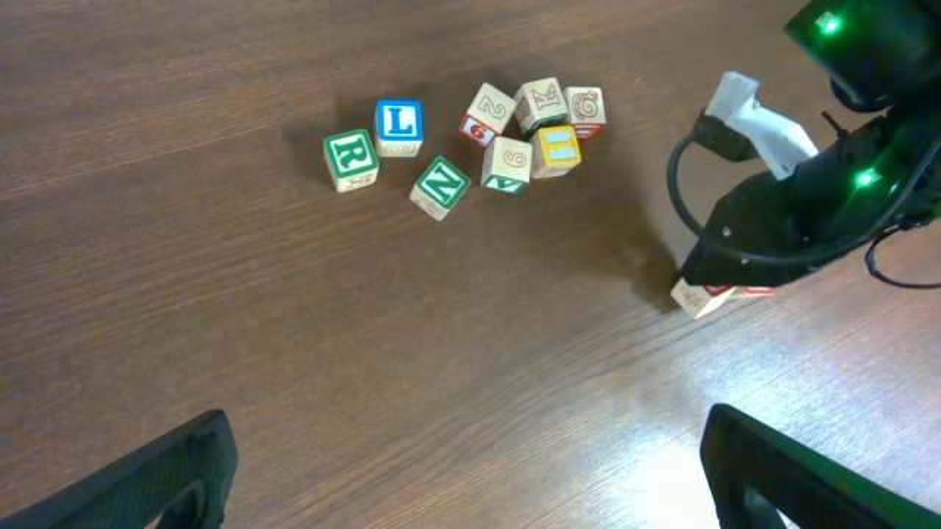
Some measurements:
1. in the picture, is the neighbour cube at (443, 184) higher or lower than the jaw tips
Higher
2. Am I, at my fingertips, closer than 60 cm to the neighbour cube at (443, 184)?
Yep
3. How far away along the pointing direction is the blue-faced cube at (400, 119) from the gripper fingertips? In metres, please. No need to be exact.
0.27 m
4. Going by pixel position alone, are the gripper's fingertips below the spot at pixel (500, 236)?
Yep
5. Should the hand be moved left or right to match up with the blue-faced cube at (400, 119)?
Left
